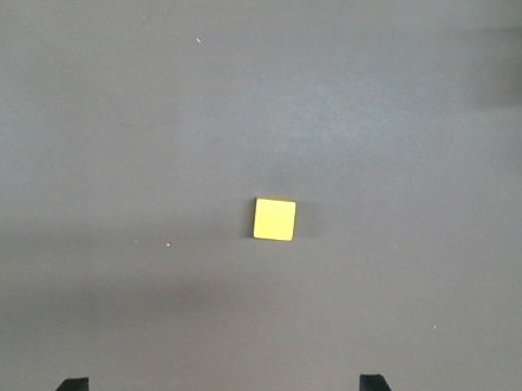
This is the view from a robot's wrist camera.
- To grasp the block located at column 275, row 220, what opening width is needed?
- 0.051 m
